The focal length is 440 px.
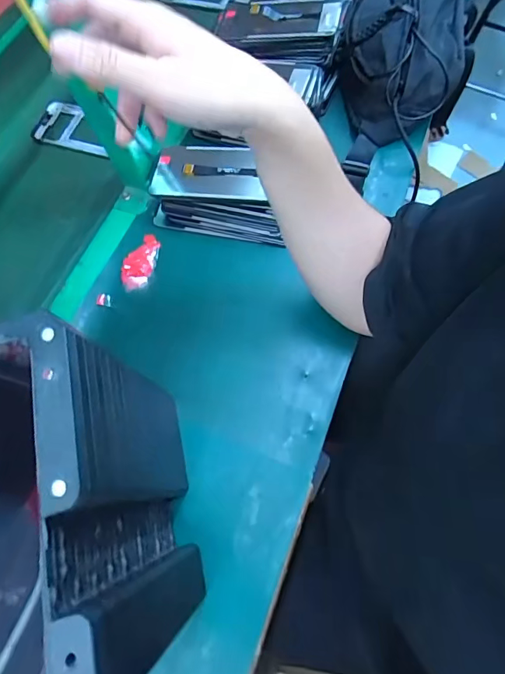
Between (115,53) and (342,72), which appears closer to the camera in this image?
(115,53)

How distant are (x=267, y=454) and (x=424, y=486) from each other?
158mm

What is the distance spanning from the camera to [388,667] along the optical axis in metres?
0.407

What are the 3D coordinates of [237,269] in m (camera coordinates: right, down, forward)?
(-0.019, -0.085, 0.532)

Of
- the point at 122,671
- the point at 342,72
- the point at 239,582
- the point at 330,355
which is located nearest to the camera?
the point at 122,671

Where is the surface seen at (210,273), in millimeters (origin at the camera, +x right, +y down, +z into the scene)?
(-52, -80, 531)

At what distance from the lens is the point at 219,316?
0.518m

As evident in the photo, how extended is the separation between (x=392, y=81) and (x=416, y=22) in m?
0.076

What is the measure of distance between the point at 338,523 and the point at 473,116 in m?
1.578

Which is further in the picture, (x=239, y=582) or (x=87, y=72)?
(x=239, y=582)

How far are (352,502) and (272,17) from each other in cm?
59.5

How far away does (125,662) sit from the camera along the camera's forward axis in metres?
0.227

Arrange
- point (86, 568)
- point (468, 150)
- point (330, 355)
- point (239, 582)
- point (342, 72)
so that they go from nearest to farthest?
1. point (86, 568)
2. point (239, 582)
3. point (330, 355)
4. point (342, 72)
5. point (468, 150)

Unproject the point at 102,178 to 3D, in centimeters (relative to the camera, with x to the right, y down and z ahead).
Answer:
(-20.7, -22.0, 58.1)

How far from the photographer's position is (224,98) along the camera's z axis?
252 millimetres

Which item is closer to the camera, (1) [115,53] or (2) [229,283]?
(1) [115,53]

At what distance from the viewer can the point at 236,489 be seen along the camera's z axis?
0.451 metres

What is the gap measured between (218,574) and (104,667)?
0.243 m

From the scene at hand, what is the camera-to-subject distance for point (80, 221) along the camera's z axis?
22.50 inches

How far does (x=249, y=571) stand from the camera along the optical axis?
43.6 centimetres

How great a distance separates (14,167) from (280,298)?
432mm

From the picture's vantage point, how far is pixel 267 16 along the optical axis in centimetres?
50.9

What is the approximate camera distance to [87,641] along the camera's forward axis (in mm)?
203
